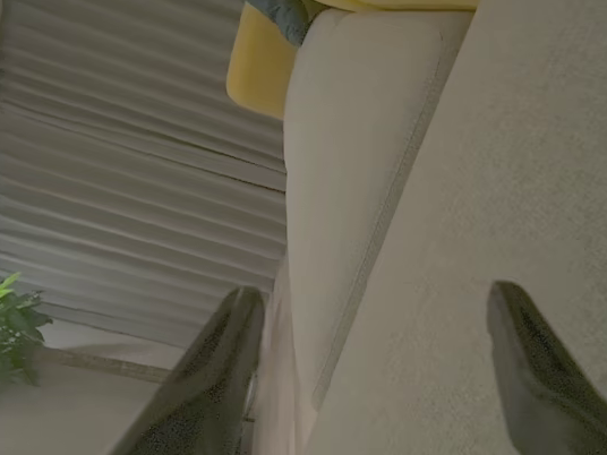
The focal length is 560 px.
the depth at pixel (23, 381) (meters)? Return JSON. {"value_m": 3.60}
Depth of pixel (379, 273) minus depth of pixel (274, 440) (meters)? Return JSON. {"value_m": -2.24}
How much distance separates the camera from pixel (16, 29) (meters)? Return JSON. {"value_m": 3.72}
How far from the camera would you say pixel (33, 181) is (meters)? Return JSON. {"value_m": 4.03}
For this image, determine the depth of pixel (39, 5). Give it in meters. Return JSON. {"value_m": 3.67}
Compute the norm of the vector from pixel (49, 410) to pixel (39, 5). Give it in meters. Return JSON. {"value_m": 2.48}
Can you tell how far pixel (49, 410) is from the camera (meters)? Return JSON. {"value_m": 3.48}
